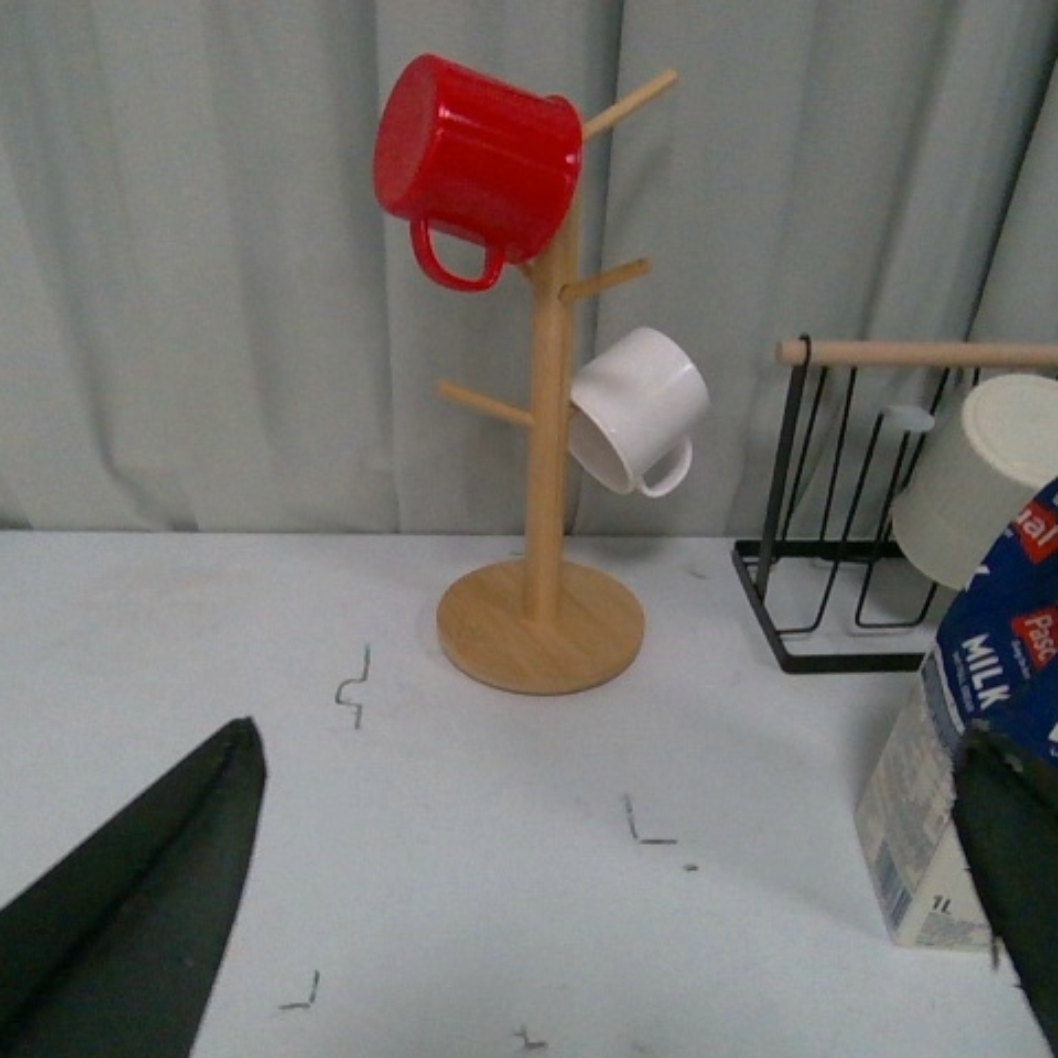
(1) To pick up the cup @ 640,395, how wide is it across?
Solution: Around 3 in.
